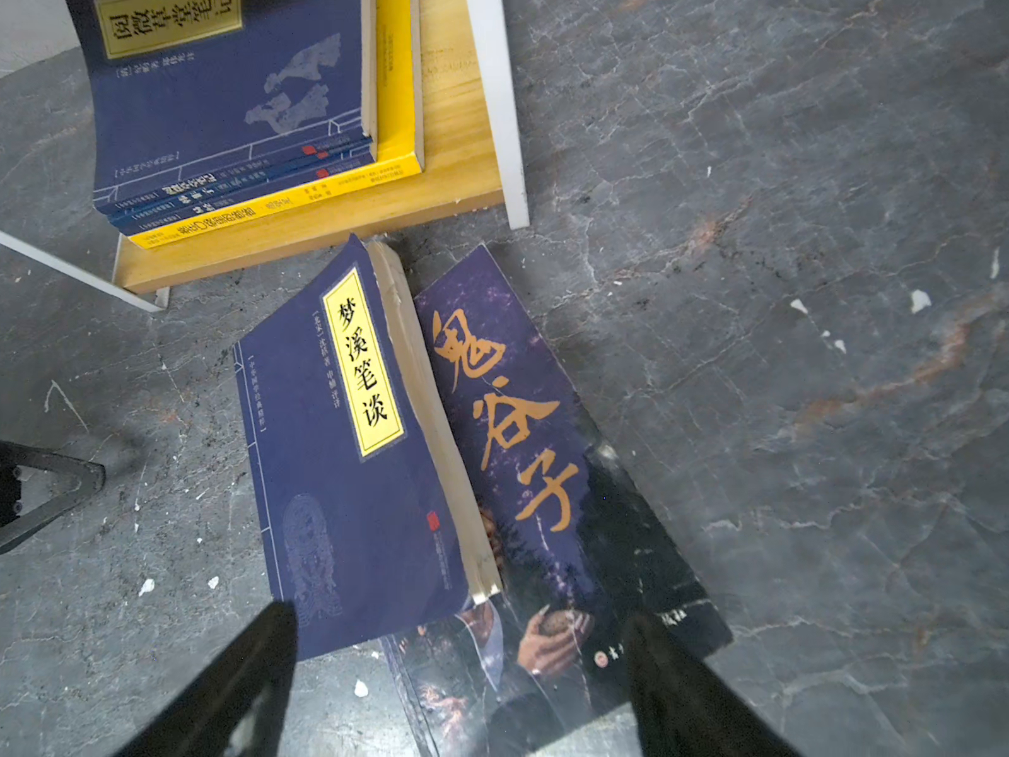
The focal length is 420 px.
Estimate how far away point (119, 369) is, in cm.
33.0
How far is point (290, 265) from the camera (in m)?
0.307
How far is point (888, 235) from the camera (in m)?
0.208
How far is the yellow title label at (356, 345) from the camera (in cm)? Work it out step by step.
True size ≈ 9.0 cm
Opposite edges: (339, 282), (383, 446)
Apparent size = √((383 - 339)² + (446 - 282)²) = 170 px
Depth = focal length × true size / apparent size = 420 × 9.0 / 170 = 22.2 cm
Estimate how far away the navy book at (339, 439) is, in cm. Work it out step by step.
True size ≈ 18.1 cm
Opposite edges: (294, 296), (400, 630)
Apparent size = √((400 - 294)² + (630 - 296)²) = 350 px
Depth = focal length × true size / apparent size = 420 × 18.1 / 350 = 21.7 cm
